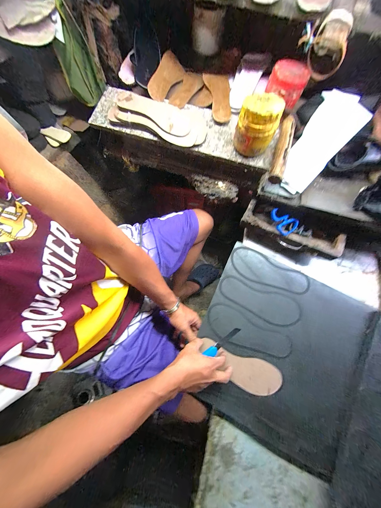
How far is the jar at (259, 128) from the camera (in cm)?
41.9
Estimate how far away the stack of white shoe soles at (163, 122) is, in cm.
48.2
